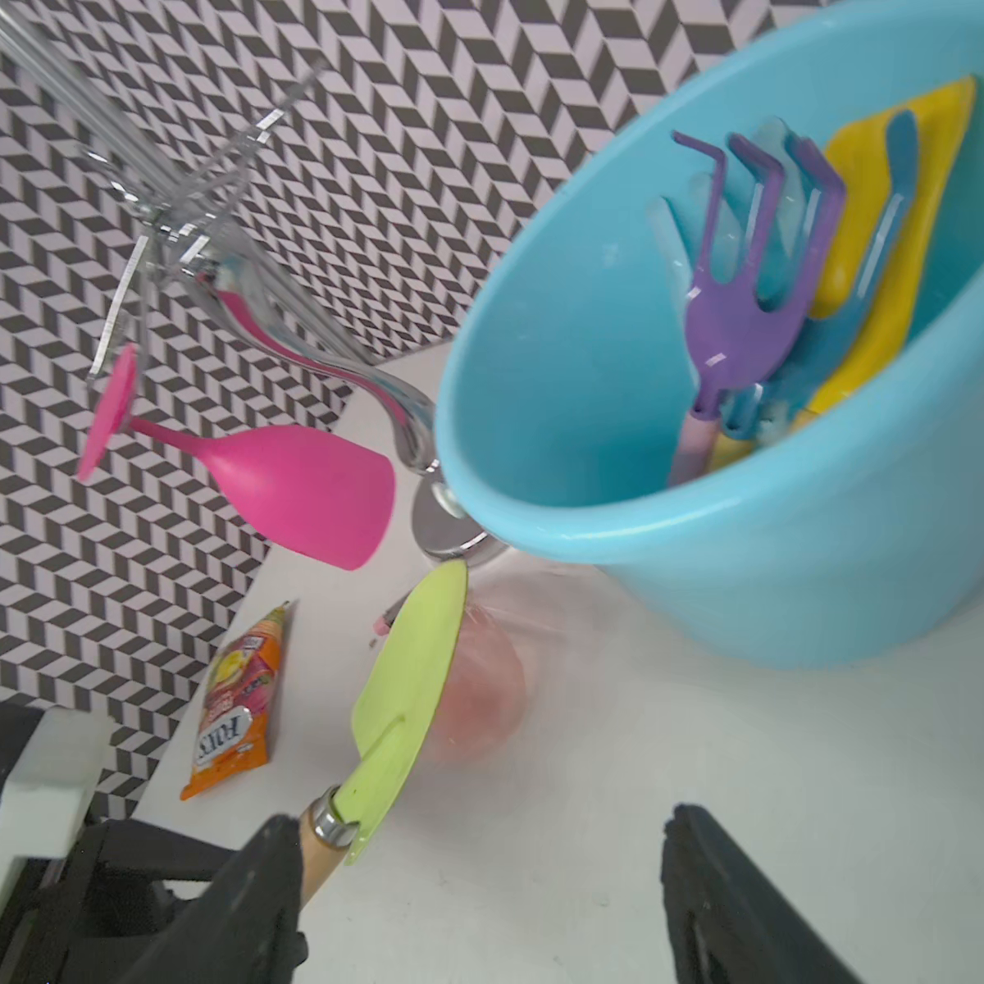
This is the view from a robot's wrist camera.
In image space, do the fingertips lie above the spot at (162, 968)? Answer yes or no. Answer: yes
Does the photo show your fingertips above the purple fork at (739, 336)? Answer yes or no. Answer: no
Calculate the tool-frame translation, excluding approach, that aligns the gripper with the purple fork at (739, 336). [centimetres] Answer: right by 11.8cm and up by 4.6cm
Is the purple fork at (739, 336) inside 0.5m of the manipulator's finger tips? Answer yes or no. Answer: yes
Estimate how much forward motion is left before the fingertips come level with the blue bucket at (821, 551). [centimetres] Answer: 8.3cm
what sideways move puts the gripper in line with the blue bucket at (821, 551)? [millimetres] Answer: right by 107mm
